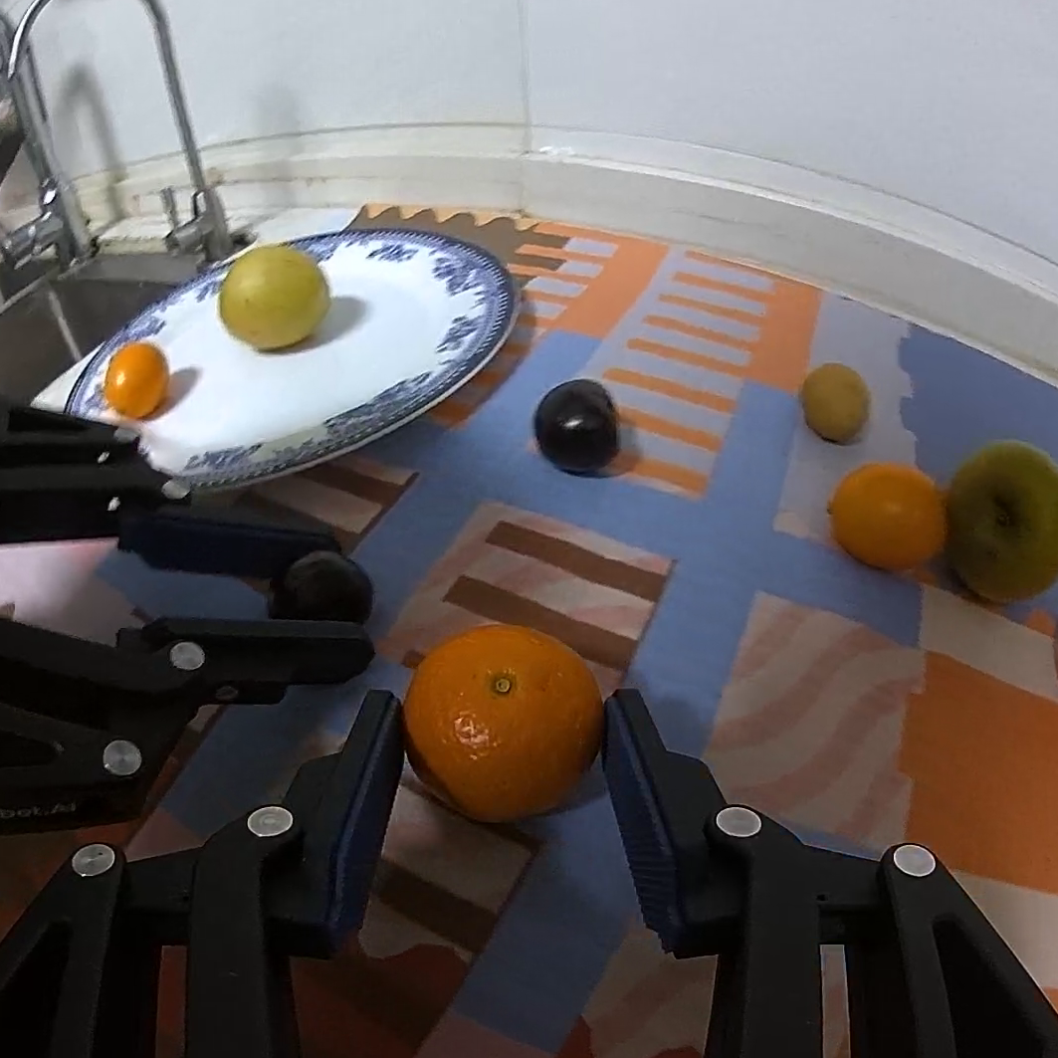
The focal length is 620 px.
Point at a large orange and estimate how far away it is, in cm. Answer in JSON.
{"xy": [501, 707], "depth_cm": 10.1}
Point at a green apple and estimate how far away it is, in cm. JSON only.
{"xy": [1009, 500], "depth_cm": 12.9}
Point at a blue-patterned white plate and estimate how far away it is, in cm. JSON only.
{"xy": [423, 307], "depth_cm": 26.4}
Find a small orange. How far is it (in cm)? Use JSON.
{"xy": [888, 514], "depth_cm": 14.8}
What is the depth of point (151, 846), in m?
0.119
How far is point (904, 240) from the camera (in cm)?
24.7
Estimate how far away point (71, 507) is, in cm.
12.3
